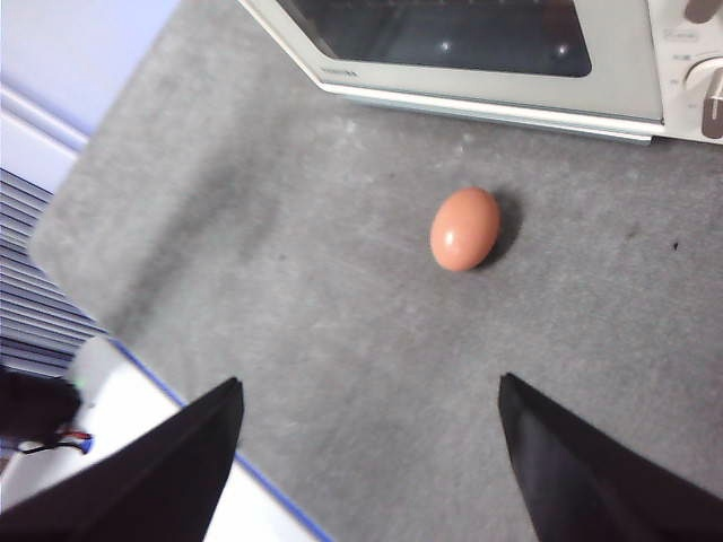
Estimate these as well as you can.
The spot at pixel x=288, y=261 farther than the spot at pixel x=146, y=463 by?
About 0.370 m
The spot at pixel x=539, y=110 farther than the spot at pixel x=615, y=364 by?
About 0.049 m
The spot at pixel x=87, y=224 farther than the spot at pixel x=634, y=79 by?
About 0.398 m
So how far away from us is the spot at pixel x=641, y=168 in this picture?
About 0.323 m
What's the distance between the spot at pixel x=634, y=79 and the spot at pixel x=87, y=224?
About 0.645 m
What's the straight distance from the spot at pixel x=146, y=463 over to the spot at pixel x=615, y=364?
About 0.269 m
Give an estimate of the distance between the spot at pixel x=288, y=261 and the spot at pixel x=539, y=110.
About 0.238 m
